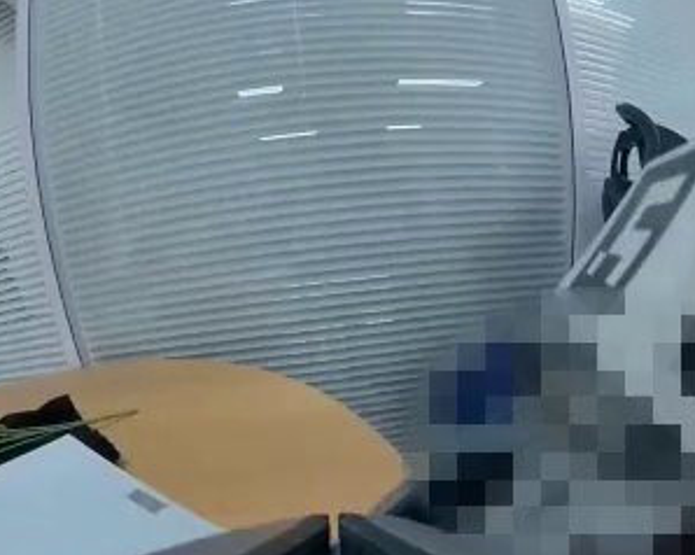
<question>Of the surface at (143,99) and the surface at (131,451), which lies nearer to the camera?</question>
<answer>The surface at (131,451).</answer>
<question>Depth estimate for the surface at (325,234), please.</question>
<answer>0.678 m.</answer>
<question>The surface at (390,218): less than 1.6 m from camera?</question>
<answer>Yes.</answer>
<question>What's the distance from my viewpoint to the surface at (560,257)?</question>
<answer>0.728 m.</answer>
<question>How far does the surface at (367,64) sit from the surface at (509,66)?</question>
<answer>0.296 m.</answer>
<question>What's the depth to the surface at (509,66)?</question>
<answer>0.668 m.</answer>
